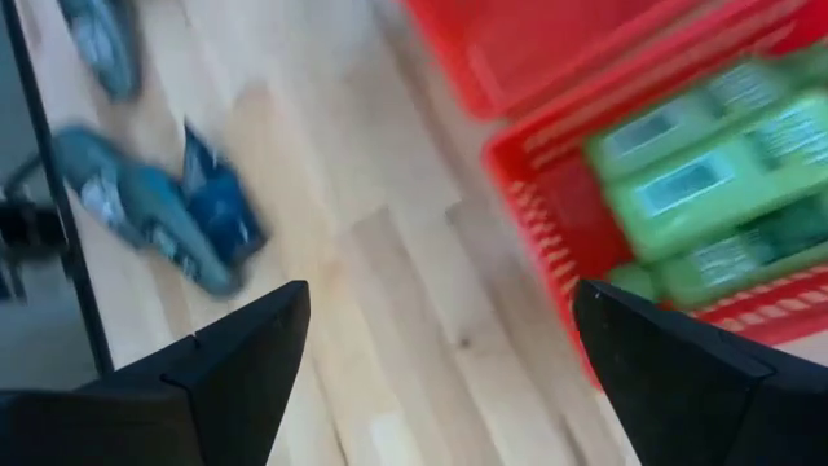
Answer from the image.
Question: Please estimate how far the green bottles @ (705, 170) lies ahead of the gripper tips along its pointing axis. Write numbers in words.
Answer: Six centimetres.

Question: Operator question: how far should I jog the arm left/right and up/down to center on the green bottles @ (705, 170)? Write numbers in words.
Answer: Right ten centimetres and up two centimetres.

